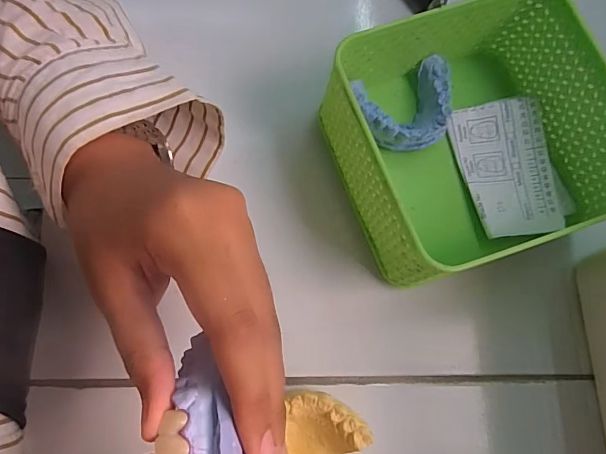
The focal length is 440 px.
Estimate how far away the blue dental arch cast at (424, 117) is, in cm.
26.1
